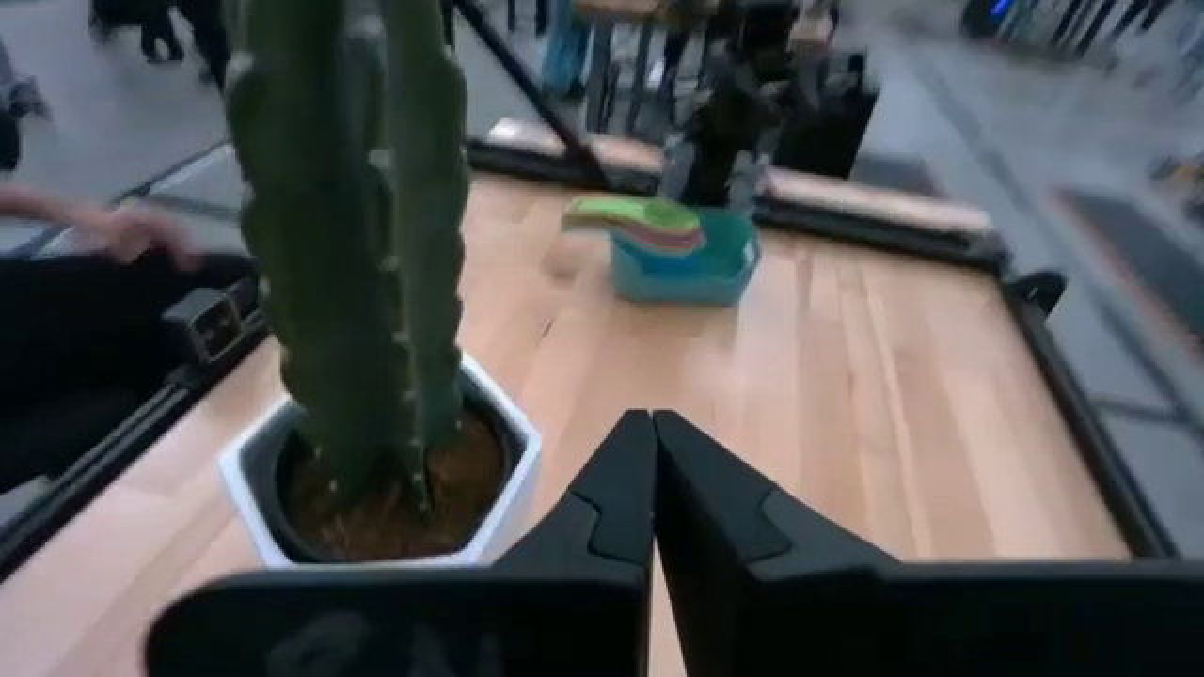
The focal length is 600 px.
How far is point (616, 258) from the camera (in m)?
0.61
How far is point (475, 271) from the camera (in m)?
0.64
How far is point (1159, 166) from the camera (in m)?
3.80
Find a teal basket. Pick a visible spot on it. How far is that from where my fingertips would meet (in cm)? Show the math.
Where the fingertips would meet: at (659, 436), depth ≈ 10.9 cm
Teal basket: at (663, 271), depth ≈ 60.2 cm
Ahead = object depth - fingertip depth = 60.2 - 10.9 = 49.3 cm
Right of the fingertips ≈ 5.2 cm
Down from the fingertips ≈ -8.1 cm
Distance = √(ahead² + right² + down²) = √(49.3² + 5.2² + (-8.1)²) = 50.2 cm
